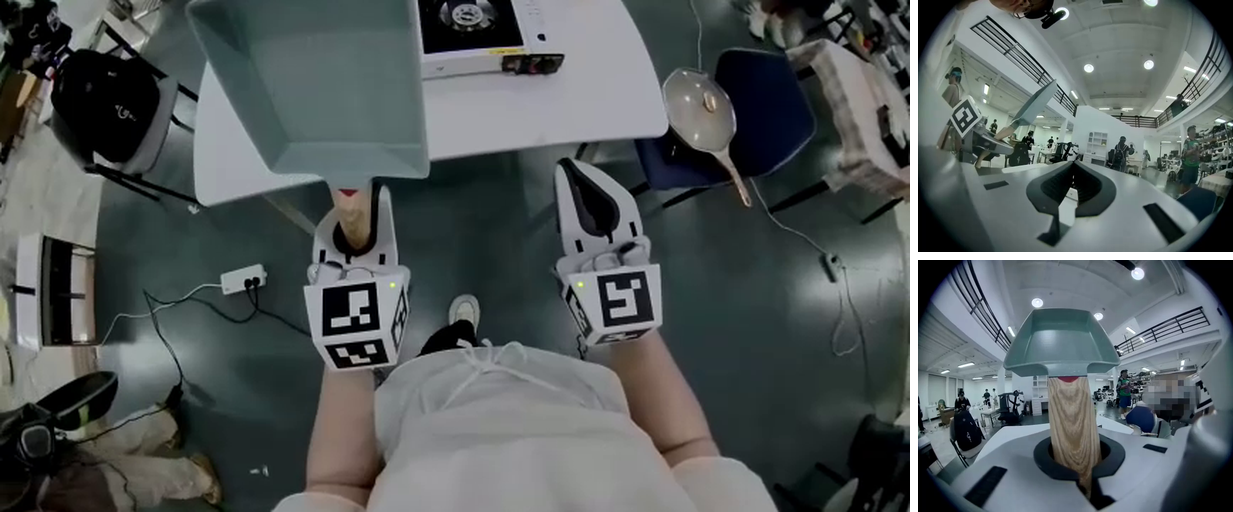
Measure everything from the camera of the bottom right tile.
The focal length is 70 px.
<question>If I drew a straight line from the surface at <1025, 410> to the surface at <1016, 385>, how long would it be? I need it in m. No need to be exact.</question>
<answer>~1.28 m</answer>
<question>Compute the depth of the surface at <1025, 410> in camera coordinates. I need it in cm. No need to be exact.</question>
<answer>~281 cm</answer>
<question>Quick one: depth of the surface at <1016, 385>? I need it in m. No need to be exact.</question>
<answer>~3.01 m</answer>
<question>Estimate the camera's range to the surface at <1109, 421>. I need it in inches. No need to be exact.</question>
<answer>~29 in</answer>
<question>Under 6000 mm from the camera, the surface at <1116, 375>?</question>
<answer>yep</answer>
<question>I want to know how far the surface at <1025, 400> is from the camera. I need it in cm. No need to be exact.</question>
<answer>~310 cm</answer>
